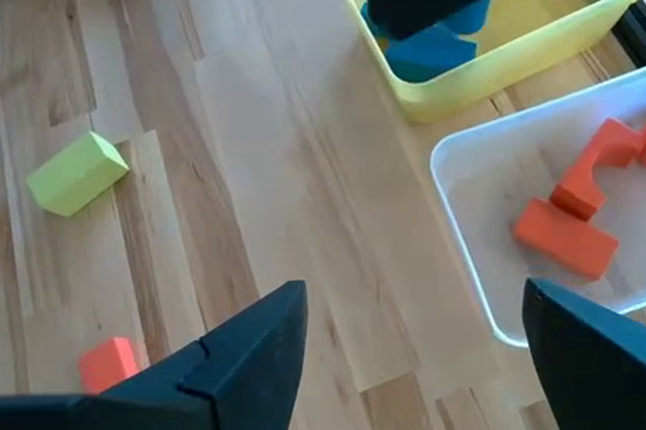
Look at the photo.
**Does the yellow-green block at (87, 167) come before or after the image centre in a right-to-left scan?
[1] before
[2] after**
2

**Calling sorted(objects, key=lambda o: o.y) on pixel coordinates with y pointing down, which is first, the red block at (107, 362) or the yellow-green block at (87, 167)?
[1] the yellow-green block
[2] the red block**
1

**If the gripper were lined up over the red block at (107, 362) but meant to reach the blue block at (429, 52), which way should it shift in the image, left or right?
[1] right
[2] left**
1

**Which side of the red block at (107, 362) needs a block so the blue block at (429, 52) can't slide sideways into it, right or left, from the camera's view?
[1] right
[2] left**
1

**Should a hand pushing the yellow-green block at (87, 167) toward the gripper rest on its right side, camera's view?
[1] no
[2] yes**
1

